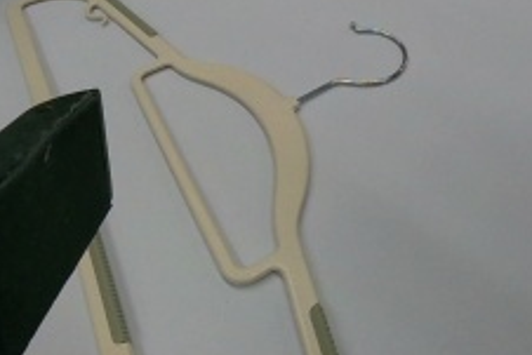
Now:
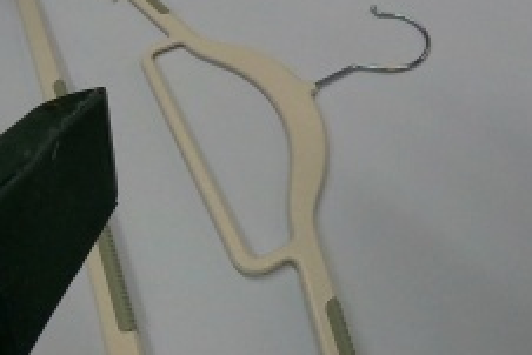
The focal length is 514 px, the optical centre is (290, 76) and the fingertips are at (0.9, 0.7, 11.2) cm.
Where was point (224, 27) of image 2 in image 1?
[210, 47]
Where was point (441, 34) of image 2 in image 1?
[418, 47]
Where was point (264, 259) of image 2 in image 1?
[251, 270]
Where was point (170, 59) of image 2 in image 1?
[159, 81]
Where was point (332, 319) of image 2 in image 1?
[315, 324]
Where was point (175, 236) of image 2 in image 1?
[165, 250]
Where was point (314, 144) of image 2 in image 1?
[297, 157]
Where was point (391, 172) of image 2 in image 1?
[372, 182]
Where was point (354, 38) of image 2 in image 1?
[334, 55]
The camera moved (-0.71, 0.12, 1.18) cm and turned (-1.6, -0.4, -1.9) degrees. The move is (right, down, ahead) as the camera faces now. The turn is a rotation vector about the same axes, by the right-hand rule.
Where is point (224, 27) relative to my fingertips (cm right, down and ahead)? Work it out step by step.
In image 1: (210, 47)
Lens distortion: small
Corrected for the turn = (210, 47) rotated by (1.6, 0.4, 1.9) degrees = (215, 30)
Disparity in x = 215 - 224 = -9 px, too small to triangulate
Estimated depth ≈ 31.2 cm
Right of the camera = (x - centre x) · depth / focal length = (224 - 290) · 31.2 / 514 = -4.0 cm
Down from the camera = (y - centre y) · depth / focal length = (27 - 76) · 31.2 / 514 = -3.0 cm
Offset = (right, down, depth) - fingertips = (-4.0, -3.0, 31.2) - (0.9, 0.7, 11.2) = (-4.9, -3.7, 20.0) cm
Between the fingers? no
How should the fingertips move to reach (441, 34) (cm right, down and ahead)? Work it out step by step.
In image 1: (418, 47)
Lens distortion: small
Corrected for the turn = (418, 47) rotated by (1.6, 0.4, 1.9) degrees = (423, 37)
Disparity in x = 423 - 441 = -18 px
Pixels from centre = 423 - 290 = 133 px
Depth = (focal length · move right - pixels from centre · move ahead) / disparity = (514 · (-0.71) - 133 · 1.18) / (-18) = (-364.94 - 156.94) / (-18) = -521.88 / (-18) = 29.0 cm
Right of the camera = (x - centre x) · depth / focal length = (441 - 290) · 29.0 / 514 = 8.5 cm
Down from the camera = (y - centre y) · depth / focal length = (34 - 76) · 29.0 / 514 = -2.4 cm
Offset = (right, down, depth) - fingertips = (8.5, -2.4, 29.0) - (0.9, 0.7, 11.2) = (7.6, -3.1, 17.8) cm
Between the fingers? no
